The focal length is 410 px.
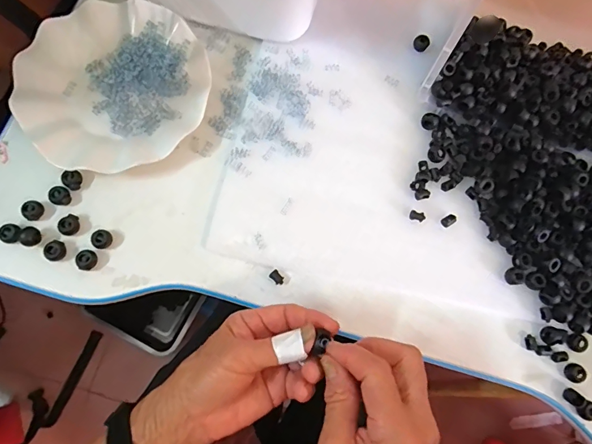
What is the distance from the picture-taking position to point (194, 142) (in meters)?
0.417

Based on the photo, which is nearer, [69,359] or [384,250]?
[384,250]

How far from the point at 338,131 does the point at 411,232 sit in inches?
5.10

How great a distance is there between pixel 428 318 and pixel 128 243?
0.963 ft

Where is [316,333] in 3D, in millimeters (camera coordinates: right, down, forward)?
(15, 82, 302)

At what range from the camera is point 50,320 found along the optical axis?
0.952 metres

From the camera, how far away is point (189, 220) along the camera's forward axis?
1.297 ft

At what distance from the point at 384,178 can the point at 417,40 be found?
6.77 inches

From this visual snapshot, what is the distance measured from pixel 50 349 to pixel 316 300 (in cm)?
84.0

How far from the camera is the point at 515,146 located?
421 millimetres

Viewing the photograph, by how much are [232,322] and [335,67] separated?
29.3cm

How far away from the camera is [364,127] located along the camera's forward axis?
43.4cm

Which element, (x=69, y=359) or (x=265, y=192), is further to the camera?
(x=69, y=359)

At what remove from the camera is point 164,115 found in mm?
411

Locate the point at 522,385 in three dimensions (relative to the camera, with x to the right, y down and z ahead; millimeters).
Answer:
(218, 157, 393)

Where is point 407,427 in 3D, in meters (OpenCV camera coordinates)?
(0.067, 0.123, 0.244)

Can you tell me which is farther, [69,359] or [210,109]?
[69,359]

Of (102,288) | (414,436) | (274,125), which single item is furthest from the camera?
(274,125)

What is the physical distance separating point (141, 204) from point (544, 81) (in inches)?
17.16

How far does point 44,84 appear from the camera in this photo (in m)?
0.408

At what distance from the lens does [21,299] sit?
3.112 feet

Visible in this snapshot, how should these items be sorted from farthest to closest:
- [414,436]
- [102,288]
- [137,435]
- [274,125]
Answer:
[274,125]
[102,288]
[137,435]
[414,436]

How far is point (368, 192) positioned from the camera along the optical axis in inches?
16.38
